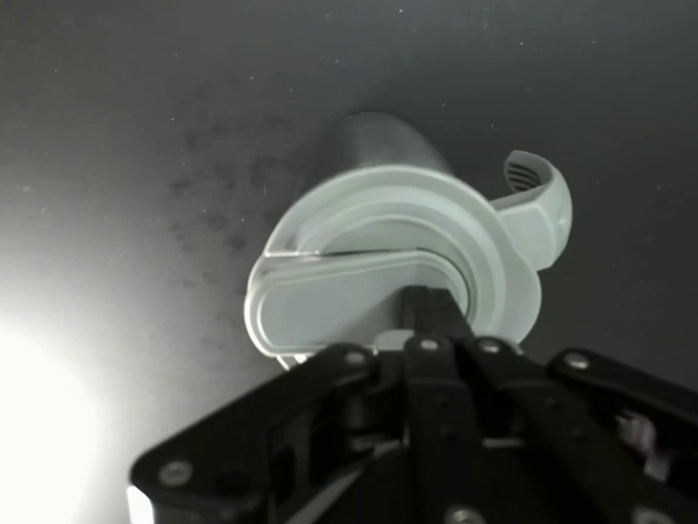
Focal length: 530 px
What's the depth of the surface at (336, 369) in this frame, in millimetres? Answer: around 115 millimetres
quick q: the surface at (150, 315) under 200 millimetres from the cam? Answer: no
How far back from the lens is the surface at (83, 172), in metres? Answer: around 0.397 metres
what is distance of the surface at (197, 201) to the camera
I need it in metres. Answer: around 0.406 metres
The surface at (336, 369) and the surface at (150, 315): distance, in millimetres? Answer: around 361 millimetres
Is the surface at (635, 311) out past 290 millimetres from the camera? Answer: yes
